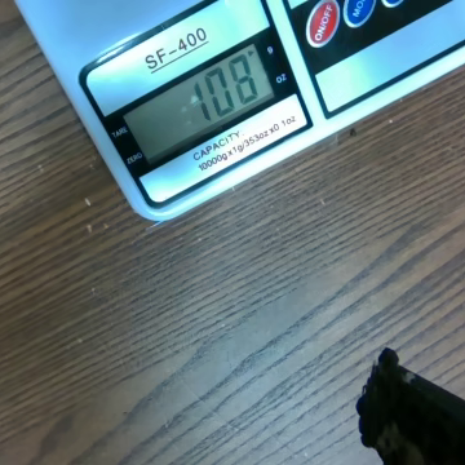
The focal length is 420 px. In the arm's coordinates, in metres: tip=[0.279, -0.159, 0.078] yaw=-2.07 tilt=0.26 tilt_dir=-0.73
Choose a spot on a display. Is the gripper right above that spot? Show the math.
Display: pixel (200, 103)
Spot straight below the gripper: (160, 271)
Offset right in the image ≈ 0.014 m
Offset up in the image ≈ 0.067 m
Image right, in the arm's axes = (cos(yaw), sin(yaw)) = (cos(-2.07), sin(-2.07)) = (-0.479, -0.878)
Image up, in the arm's axes = (-sin(yaw), cos(yaw)) = (0.878, -0.479)
Move = offset right × image right + offset up × image up = 0.014 × (-0.479, -0.878) + 0.067 × (0.878, -0.479) = (0.052, -0.044) m
Goal = tip + move = (0.279, -0.159) + (0.052, -0.044) = (0.331, -0.203) m
Length of the move = √(0.052² + (-0.044)²) = 0.068 m
Lined up (within 0.02 m)? 0.068 ≥ 0.02, so no
